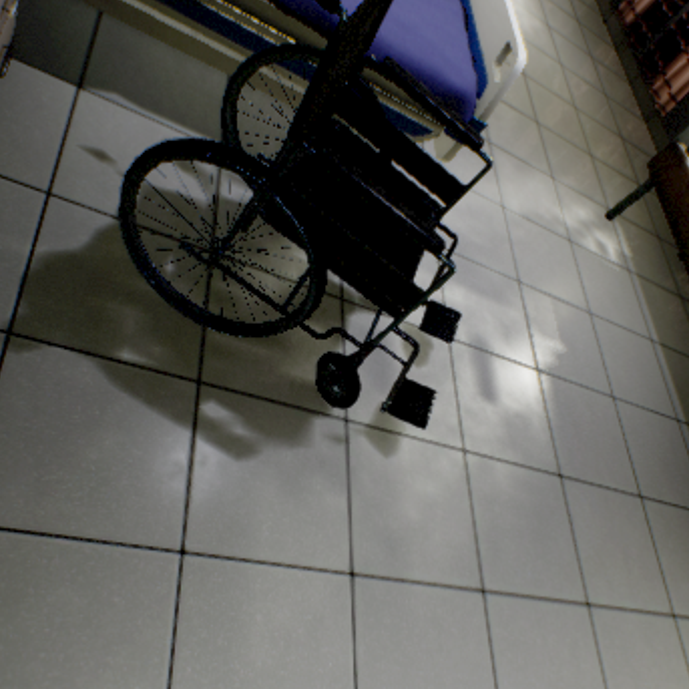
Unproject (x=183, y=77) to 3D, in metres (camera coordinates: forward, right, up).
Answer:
(2.54, -0.61, 1.00)

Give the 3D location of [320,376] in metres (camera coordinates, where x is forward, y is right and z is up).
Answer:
(2.05, -0.08, -0.11)

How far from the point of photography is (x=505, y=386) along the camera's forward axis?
2.63 m

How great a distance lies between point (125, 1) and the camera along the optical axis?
2.13 meters

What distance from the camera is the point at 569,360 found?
299 cm

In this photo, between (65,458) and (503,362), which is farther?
(503,362)

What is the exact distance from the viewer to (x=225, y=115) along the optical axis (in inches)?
88.0

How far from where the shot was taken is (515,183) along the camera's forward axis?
3.60 metres

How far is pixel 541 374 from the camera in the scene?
2.81m

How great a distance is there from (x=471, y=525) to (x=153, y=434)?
1.10 metres

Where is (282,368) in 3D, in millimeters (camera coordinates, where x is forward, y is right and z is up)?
(2054, -198, -86)

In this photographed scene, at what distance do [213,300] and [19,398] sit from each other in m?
0.67

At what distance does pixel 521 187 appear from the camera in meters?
3.61

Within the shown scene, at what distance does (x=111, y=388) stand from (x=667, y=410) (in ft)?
9.02

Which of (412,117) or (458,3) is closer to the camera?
(412,117)

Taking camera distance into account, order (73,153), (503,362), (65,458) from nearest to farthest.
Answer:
(65,458) < (73,153) < (503,362)

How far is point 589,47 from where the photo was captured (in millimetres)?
5596

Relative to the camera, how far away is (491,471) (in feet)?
7.63

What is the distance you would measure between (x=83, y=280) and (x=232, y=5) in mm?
972

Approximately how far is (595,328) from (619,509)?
1011 mm

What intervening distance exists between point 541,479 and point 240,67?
5.92 feet

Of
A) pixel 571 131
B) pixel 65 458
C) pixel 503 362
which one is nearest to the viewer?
pixel 65 458

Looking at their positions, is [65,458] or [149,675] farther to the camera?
[65,458]
